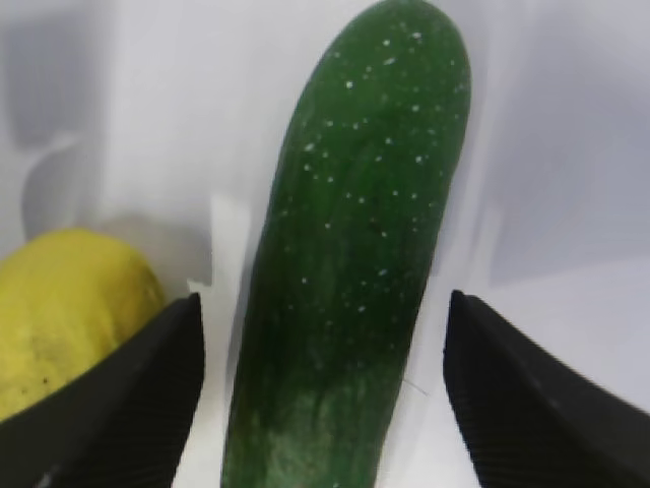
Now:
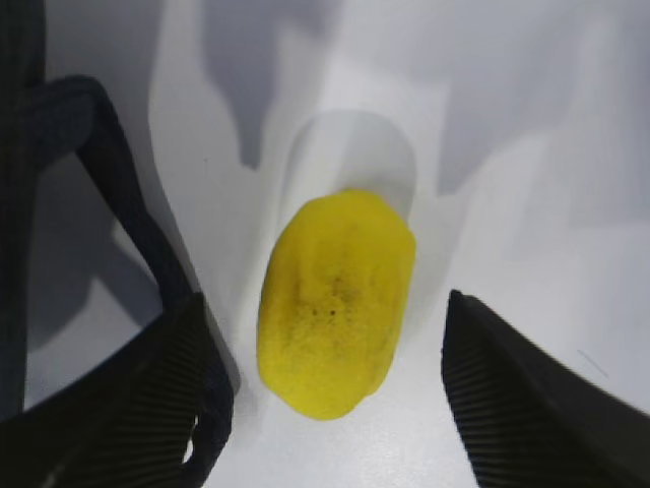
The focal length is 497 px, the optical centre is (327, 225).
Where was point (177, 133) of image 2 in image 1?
out of view
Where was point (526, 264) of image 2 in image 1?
hidden
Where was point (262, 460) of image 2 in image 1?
out of view
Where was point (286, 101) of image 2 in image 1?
[25, 146]
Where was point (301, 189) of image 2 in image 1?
hidden
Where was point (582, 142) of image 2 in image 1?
hidden
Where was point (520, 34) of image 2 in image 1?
[266, 44]
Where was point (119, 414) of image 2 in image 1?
on the gripper
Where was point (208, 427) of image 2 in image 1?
out of view
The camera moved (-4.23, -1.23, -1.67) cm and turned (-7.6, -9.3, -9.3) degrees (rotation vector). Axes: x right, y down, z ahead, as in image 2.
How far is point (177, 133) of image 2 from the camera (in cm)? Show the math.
In image 1: out of view, so can't triangulate
Estimated depth ≈ 17.3 cm
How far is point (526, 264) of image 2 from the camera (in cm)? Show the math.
In image 1: hidden, so can't triangulate
Estimated depth ≈ 16.3 cm
